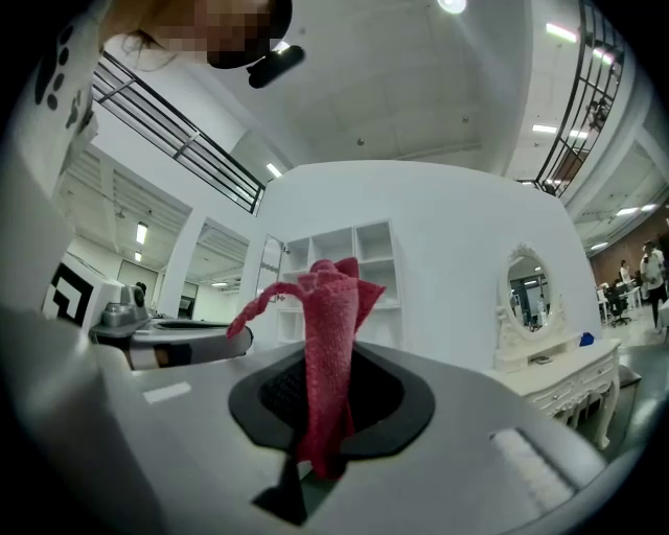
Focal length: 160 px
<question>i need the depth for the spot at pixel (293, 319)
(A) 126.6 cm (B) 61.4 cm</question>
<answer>(A)</answer>
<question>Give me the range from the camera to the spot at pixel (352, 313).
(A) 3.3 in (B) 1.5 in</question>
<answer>(A)</answer>
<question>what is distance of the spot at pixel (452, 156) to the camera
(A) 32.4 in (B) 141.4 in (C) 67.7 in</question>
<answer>(B)</answer>
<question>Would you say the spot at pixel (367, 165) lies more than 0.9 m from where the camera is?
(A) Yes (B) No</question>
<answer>(A)</answer>
